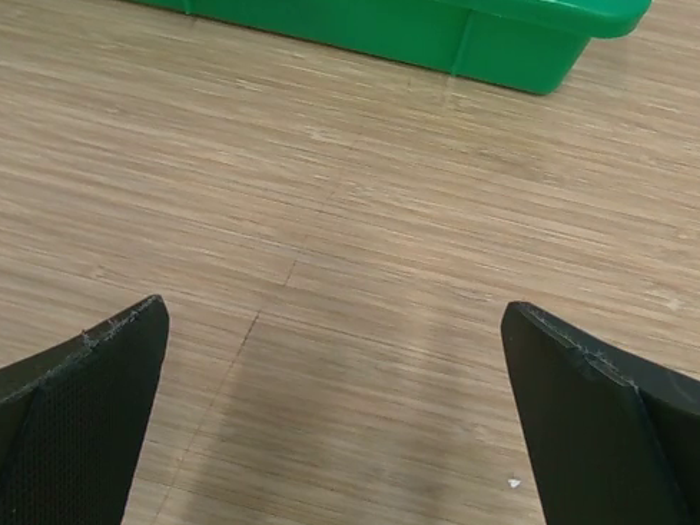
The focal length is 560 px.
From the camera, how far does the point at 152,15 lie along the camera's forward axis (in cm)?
27.2

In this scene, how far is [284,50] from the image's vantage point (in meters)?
0.265

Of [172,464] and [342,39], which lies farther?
[342,39]

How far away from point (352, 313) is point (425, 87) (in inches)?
4.61

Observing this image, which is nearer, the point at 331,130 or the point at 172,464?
the point at 172,464

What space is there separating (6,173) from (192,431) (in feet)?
0.441

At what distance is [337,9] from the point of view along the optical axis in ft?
0.790

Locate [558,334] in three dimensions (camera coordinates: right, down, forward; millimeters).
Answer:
(45, 15, 120)

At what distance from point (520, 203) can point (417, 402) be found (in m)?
0.095

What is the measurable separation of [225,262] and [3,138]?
0.376 ft

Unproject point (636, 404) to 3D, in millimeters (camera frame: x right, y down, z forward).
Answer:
(45, 22, 88)

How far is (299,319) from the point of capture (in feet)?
0.683

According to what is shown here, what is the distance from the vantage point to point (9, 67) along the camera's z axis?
253 mm

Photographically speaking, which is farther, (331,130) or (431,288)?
(331,130)

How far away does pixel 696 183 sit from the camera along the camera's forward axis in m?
0.244

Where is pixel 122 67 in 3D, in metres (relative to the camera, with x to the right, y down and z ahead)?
(-0.105, -0.090, 0.256)

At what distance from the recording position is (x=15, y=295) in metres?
0.207

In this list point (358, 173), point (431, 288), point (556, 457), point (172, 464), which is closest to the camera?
point (556, 457)

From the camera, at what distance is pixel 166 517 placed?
0.585 ft

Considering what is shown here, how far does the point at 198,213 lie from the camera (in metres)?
0.225

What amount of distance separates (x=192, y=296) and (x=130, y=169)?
0.065m

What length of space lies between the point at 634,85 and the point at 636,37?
0.033m

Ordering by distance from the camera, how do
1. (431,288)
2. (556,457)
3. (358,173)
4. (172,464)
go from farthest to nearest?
(358,173)
(431,288)
(172,464)
(556,457)
